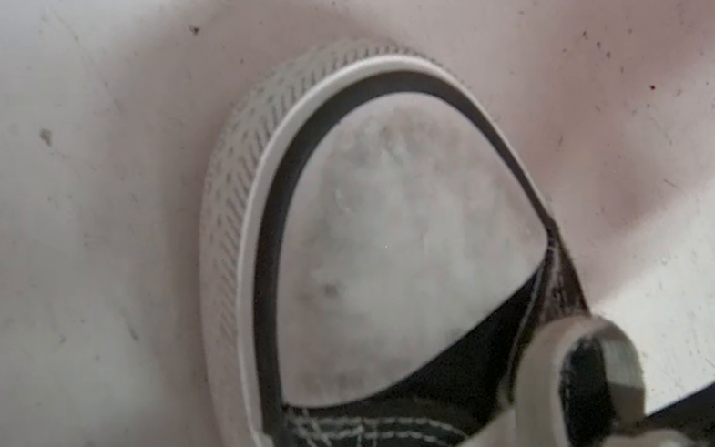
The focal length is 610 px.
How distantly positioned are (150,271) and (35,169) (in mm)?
27

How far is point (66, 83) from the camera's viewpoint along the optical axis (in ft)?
0.372

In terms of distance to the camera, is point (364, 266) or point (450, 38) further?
point (450, 38)

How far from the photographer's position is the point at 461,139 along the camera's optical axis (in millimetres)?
119

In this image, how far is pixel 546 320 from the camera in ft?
0.427

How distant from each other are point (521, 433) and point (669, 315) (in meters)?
0.113

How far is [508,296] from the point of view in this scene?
12.3 centimetres

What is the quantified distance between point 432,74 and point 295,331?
0.172ft

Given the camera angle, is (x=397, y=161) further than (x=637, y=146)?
No

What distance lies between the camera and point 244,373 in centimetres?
10.6

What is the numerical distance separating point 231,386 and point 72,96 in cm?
5.8

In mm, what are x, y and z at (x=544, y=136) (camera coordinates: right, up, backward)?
(53, 23, -173)

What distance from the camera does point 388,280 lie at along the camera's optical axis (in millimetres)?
106

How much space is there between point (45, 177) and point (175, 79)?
0.098 feet

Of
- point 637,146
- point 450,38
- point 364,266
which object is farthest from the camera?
point 637,146

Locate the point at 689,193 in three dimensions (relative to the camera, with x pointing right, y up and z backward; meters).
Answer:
(0.113, 0.010, -0.208)

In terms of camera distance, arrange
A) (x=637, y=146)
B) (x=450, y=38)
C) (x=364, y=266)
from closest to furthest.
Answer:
1. (x=364, y=266)
2. (x=450, y=38)
3. (x=637, y=146)

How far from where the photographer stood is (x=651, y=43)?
0.199 meters

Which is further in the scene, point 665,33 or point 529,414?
point 665,33

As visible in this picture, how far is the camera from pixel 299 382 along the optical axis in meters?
0.103

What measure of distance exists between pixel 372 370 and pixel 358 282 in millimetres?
14

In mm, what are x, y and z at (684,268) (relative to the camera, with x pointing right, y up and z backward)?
(111, -14, -206)

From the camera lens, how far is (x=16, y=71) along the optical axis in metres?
0.110
